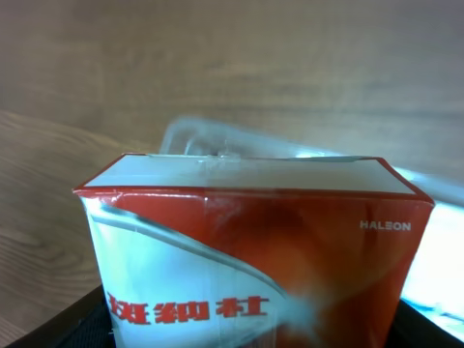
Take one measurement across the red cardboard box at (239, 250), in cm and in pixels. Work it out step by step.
Real size ≈ 6.5 cm
Edges: (95, 250), (414, 252)
Apparent size = √((414 - 95)² + (252 - 250)²) = 319 px
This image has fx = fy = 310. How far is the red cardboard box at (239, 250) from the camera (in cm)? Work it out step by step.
Depth = focal length × real size / apparent size = 310 × 6.5 / 319 = 6.3 cm
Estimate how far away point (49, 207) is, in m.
0.43
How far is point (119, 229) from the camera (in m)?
0.06
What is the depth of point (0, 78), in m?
0.48
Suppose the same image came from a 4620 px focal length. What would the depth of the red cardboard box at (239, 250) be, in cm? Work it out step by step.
Depth = focal length × real size / apparent size = 4620 × 6.5 / 319 = 94.1 cm
